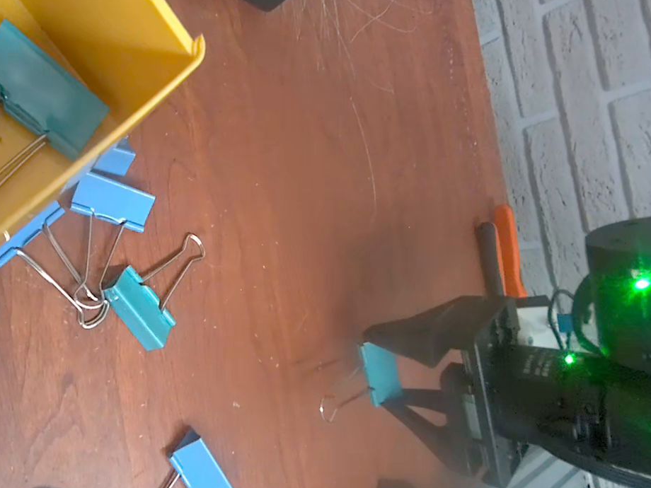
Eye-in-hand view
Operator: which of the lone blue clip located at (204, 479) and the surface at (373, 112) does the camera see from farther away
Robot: the surface at (373, 112)
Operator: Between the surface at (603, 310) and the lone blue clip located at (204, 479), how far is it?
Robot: roughly 25.8 cm
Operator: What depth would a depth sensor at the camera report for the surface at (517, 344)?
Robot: roughly 34.6 cm
